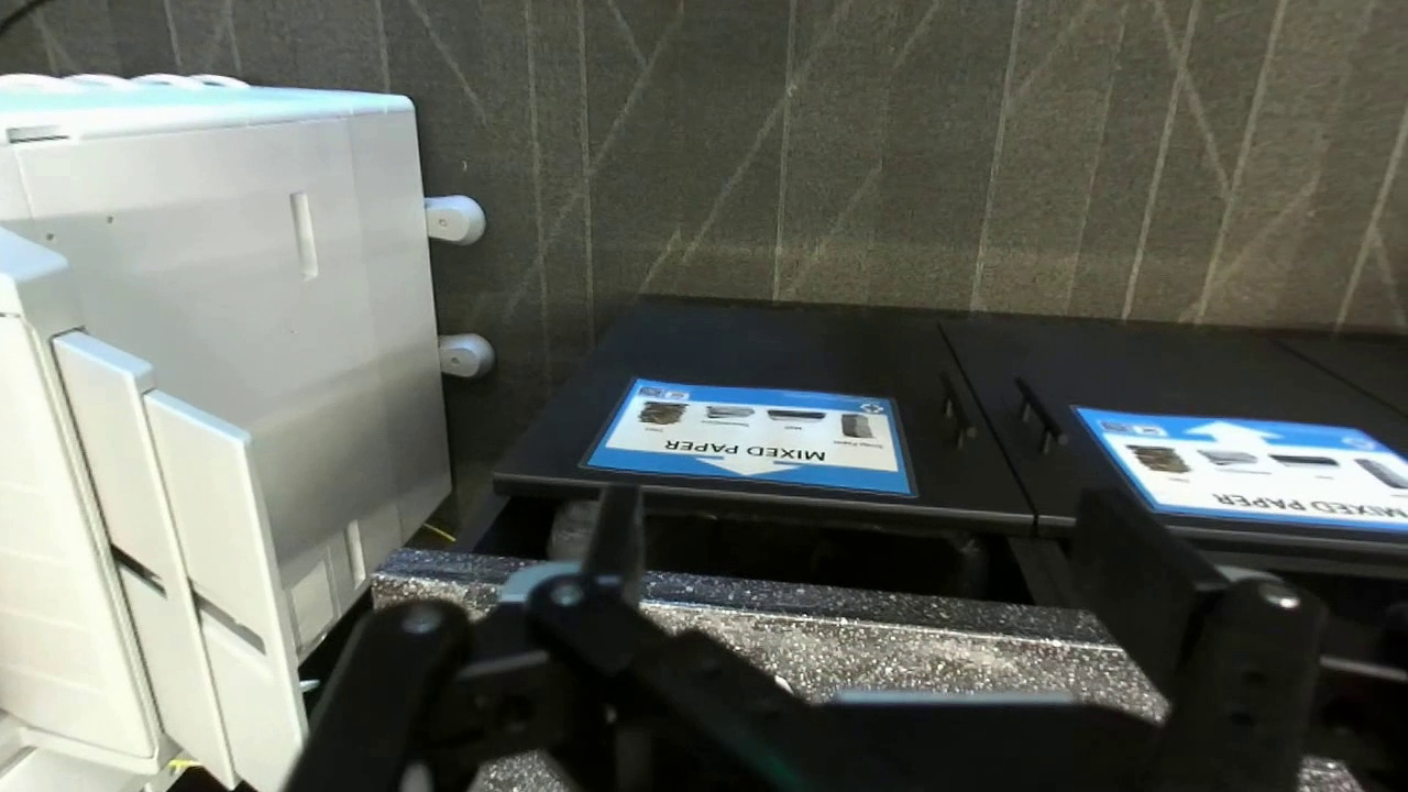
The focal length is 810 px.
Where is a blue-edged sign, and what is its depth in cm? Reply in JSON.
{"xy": [804, 438], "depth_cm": 77.3}
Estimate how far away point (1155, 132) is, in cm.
115.5
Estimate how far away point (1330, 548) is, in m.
0.620
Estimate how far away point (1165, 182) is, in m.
1.178
